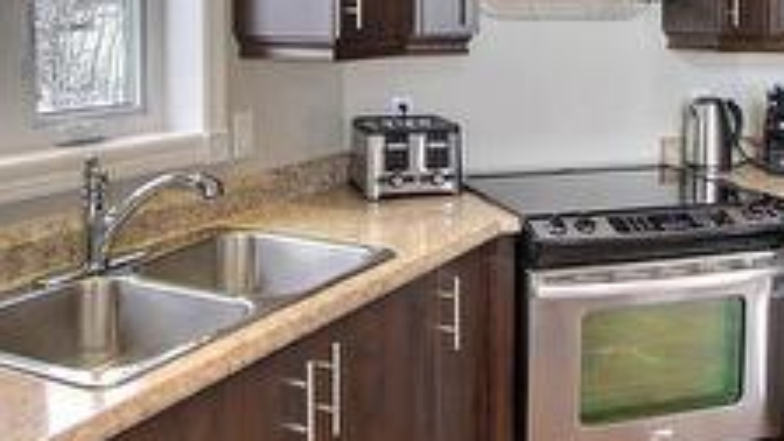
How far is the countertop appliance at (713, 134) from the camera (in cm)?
318.2
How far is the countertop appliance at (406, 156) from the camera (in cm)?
272.3
